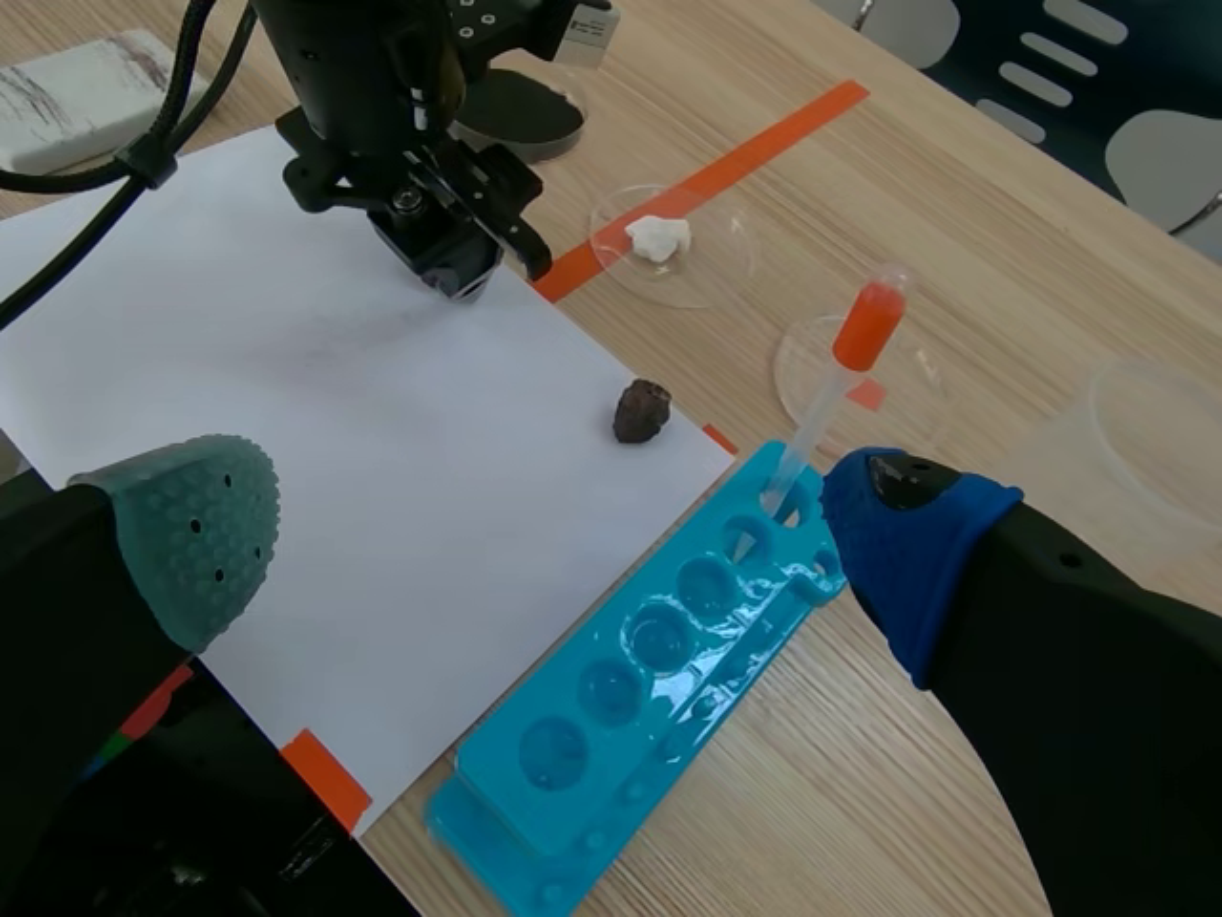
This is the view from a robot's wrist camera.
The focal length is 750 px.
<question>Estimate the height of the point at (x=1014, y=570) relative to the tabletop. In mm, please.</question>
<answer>211</answer>
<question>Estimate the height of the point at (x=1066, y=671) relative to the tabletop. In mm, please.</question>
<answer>213</answer>
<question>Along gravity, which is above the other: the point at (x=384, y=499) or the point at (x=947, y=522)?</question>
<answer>point at (x=947, y=522)</answer>
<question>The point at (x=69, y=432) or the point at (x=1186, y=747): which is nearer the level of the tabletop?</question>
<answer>point at (x=69, y=432)</answer>
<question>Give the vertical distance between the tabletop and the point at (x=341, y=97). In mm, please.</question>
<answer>110</answer>
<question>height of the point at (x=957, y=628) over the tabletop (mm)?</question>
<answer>196</answer>
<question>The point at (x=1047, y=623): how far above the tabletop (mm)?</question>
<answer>213</answer>
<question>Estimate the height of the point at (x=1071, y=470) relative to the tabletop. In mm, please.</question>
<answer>29</answer>
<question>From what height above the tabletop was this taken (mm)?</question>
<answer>278</answer>
